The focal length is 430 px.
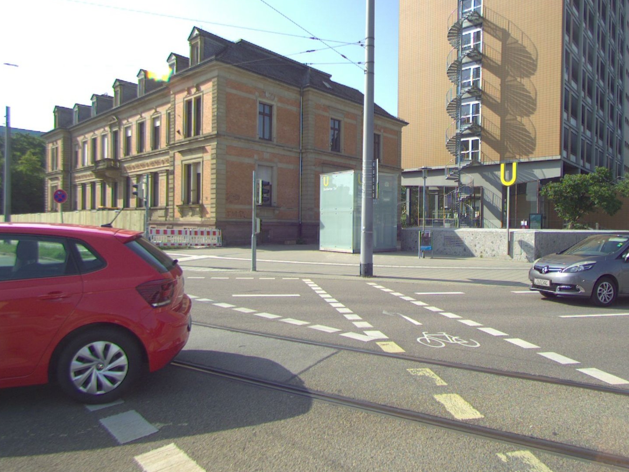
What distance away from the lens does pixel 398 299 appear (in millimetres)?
9469

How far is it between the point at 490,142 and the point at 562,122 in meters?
6.65

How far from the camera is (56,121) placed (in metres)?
49.2

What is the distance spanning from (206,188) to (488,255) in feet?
55.9

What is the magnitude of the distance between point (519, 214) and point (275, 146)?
2882 centimetres

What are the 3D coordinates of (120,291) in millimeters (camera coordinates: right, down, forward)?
(-1601, 437, 3730)

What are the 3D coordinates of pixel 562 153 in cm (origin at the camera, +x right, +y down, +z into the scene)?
(2248, -723, 3769)

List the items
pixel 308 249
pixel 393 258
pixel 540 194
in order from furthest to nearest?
pixel 540 194, pixel 308 249, pixel 393 258

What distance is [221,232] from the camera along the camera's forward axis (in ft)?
87.4

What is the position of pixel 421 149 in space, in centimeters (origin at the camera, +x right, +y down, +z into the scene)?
(1202, -937, 4787)

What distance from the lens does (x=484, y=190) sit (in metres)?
43.1

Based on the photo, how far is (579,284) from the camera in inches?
362

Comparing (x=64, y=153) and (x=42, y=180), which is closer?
(x=64, y=153)

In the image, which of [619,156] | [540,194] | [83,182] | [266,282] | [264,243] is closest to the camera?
[266,282]

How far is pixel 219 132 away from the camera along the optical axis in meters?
26.6

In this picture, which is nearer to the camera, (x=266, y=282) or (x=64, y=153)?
(x=266, y=282)

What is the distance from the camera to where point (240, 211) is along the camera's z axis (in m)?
27.9

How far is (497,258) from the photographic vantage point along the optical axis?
19597 millimetres

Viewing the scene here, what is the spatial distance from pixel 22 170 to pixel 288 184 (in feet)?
142

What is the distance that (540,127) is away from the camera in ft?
127

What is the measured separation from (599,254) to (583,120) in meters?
41.5

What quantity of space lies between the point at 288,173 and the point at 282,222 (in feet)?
11.1

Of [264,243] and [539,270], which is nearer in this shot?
[539,270]
